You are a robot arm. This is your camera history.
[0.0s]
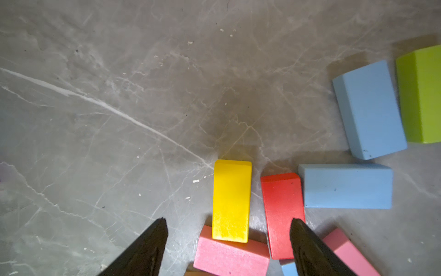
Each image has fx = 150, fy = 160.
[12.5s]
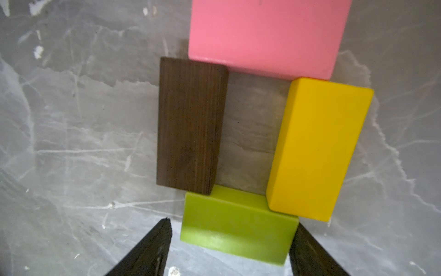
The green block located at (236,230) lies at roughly 7.7 centimeters from the camera.
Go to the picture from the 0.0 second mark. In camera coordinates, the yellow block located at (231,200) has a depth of 13.0 centimeters.
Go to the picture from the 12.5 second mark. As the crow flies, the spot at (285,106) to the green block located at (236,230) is 6.1 centimeters.
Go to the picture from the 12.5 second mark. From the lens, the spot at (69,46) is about 7.8 centimeters away.
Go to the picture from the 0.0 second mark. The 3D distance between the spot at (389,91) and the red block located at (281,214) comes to 11.5 centimeters.
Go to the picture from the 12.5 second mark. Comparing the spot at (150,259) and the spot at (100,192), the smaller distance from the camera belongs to the spot at (150,259).
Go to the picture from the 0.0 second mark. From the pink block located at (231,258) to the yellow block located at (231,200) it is 4.8 centimeters.
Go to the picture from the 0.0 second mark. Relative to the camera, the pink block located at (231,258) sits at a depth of 13.3 centimeters.
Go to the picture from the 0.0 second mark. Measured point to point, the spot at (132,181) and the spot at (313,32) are 20.9 centimeters apart.
